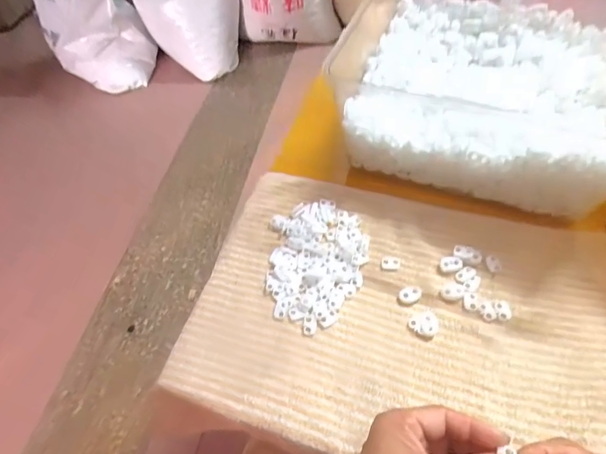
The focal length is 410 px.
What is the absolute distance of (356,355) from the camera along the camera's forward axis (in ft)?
1.228

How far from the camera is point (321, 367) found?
0.372m

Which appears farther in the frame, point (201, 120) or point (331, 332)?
point (201, 120)

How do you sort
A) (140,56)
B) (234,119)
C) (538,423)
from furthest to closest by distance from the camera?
1. (140,56)
2. (234,119)
3. (538,423)

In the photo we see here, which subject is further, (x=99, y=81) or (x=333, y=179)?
(x=99, y=81)

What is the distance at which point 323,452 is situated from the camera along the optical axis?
1.101 ft

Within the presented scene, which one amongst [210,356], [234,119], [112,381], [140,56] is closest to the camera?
[210,356]

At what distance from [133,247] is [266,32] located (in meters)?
0.959

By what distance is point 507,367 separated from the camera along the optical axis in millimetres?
357

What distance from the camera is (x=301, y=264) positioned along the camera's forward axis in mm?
426

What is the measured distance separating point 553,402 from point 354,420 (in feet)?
0.541

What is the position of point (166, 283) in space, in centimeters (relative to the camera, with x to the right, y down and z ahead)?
(-33.7, 14.1, 101.6)

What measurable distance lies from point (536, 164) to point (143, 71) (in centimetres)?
154.6

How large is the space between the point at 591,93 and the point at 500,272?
0.738 ft

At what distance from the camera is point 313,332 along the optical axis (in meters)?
0.388

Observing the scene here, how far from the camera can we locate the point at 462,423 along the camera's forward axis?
29.0cm

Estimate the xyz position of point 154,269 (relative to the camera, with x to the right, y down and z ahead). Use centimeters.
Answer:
(-37.3, 10.8, 103.2)

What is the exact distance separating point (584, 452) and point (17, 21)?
2.637 m

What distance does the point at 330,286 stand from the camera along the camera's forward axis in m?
0.408

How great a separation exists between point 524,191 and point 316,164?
25.9 cm

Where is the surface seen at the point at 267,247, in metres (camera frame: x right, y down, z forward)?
(-0.038, 0.022, 0.444)

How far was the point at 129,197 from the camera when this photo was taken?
154.2cm

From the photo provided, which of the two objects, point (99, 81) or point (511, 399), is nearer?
point (511, 399)
